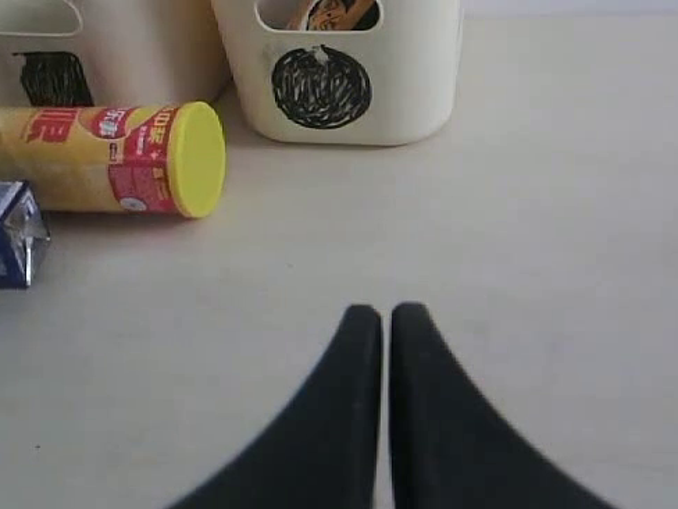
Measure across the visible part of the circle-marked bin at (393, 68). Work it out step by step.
True size ≈ 16.0 cm
Edges: (214, 4), (461, 4)
Size in the image = 461 − 214 = 247 px
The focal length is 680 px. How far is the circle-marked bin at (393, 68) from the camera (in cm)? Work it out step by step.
Depth = focal length × true size ÷ size in the image = 680 × 16.0 ÷ 247 = 44.0 cm
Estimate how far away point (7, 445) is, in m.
0.309
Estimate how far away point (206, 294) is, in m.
0.379
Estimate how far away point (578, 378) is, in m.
0.319
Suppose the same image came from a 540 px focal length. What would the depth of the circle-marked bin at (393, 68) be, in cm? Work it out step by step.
Depth = focal length × true size ÷ size in the image = 540 × 16.0 ÷ 247 = 35.0 cm
